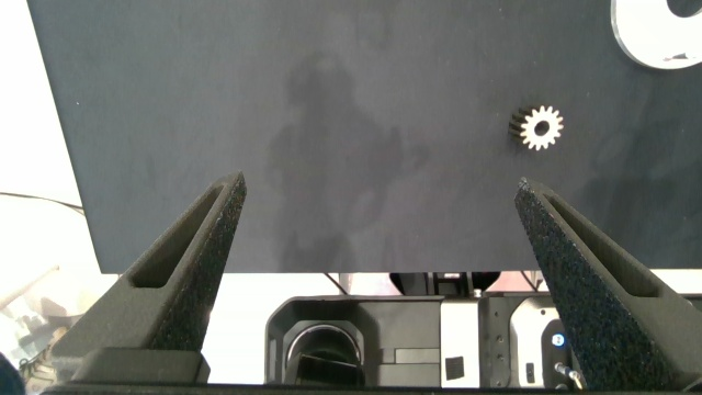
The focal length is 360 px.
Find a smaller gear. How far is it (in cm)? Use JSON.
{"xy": [534, 125], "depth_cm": 34.1}
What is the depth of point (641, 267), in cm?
8.5
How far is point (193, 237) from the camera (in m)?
0.092
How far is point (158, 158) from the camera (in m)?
0.354
